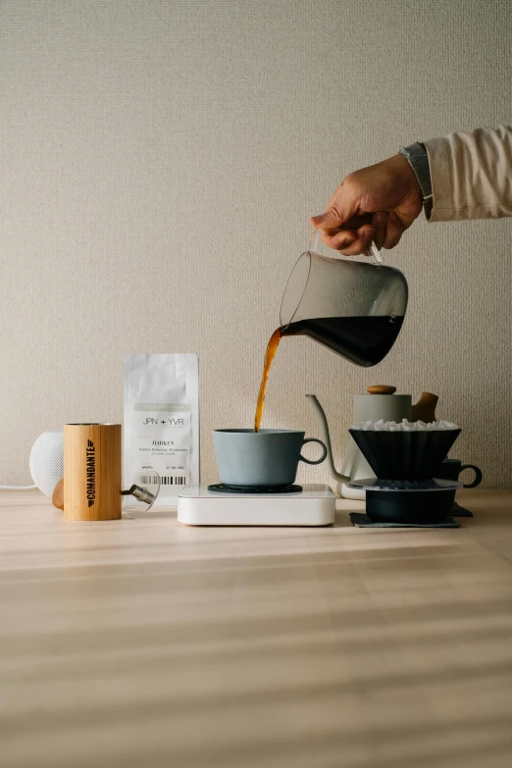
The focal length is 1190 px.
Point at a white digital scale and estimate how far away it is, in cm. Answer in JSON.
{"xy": [256, 508], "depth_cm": 119.8}
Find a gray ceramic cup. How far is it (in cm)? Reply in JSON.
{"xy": [261, 456], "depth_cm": 123.9}
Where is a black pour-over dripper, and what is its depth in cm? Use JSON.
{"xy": [405, 452], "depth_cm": 120.7}
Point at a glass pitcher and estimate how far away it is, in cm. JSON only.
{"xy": [345, 303], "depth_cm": 116.9}
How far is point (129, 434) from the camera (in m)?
1.346
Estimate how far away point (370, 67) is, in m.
1.484
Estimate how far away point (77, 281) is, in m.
1.496
